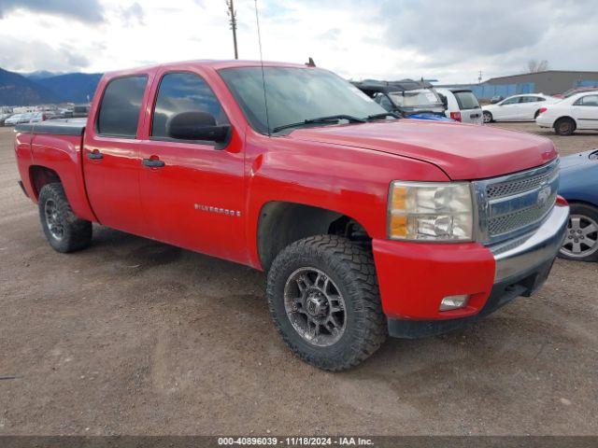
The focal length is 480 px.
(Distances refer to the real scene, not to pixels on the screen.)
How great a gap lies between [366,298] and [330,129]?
113 cm

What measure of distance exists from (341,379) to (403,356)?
472 mm

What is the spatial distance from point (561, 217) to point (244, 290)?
96.8 inches

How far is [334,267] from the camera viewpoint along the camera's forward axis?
2613 millimetres

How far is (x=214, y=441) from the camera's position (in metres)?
2.30

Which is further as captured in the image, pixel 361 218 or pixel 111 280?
pixel 111 280

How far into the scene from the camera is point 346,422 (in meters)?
2.41

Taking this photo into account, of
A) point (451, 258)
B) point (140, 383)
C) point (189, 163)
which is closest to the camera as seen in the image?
point (451, 258)

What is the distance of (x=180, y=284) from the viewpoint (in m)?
4.26

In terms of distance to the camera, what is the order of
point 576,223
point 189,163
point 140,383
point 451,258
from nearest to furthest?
point 451,258 < point 140,383 < point 189,163 < point 576,223

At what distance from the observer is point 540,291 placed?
3.86m

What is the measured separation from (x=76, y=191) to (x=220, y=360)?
2596 mm

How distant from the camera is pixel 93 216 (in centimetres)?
459

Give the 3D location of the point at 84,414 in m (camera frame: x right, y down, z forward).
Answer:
(-1.13, 1.01, 2.52)

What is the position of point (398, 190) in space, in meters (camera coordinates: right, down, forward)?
(0.49, -0.16, 2.33)

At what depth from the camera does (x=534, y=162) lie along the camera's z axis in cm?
272

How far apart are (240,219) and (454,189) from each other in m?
1.40

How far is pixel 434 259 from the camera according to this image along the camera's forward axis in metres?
2.28

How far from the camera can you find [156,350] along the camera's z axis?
3152mm

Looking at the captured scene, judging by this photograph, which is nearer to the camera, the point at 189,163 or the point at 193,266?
the point at 189,163

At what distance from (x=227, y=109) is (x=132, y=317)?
1735mm

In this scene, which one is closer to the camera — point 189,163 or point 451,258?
point 451,258

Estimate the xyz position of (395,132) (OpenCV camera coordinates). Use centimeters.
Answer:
(59, -57, 293)
